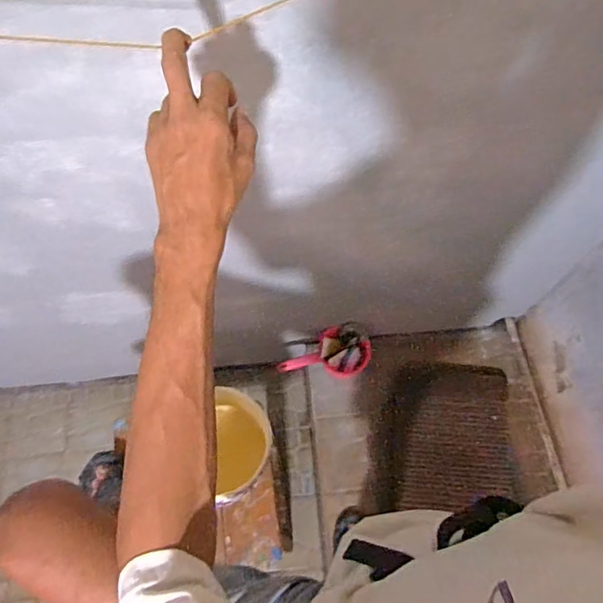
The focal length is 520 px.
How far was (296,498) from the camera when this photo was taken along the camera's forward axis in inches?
64.22

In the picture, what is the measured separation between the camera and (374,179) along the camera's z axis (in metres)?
0.909

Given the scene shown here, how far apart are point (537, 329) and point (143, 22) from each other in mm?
1244

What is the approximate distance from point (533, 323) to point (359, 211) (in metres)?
0.712

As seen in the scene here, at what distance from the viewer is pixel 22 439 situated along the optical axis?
5.535 ft

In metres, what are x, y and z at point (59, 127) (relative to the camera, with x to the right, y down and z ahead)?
(-0.321, -0.231, 0.675)

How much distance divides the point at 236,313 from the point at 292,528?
674 millimetres

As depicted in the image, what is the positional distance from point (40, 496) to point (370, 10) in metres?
0.611

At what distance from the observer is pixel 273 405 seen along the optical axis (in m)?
1.680

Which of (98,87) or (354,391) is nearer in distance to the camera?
(98,87)

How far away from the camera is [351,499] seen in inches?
56.11

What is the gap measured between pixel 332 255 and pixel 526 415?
782 mm

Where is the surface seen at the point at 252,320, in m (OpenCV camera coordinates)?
(-0.154, 0.058, 1.643)

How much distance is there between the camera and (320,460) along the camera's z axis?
4.943 feet

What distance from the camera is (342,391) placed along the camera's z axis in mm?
1461

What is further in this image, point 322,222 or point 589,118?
point 322,222

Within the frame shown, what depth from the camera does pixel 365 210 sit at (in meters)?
0.991

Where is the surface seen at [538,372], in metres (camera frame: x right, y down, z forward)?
(0.652, 0.194, 1.476)

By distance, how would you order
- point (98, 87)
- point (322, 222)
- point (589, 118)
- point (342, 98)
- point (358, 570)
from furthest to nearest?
point (322, 222) → point (589, 118) → point (342, 98) → point (98, 87) → point (358, 570)

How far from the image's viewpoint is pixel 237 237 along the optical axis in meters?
1.044

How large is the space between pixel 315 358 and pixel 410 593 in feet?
3.348

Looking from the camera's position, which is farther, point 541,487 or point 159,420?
point 541,487

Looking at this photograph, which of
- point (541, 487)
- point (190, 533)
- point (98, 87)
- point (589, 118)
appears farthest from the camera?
point (541, 487)
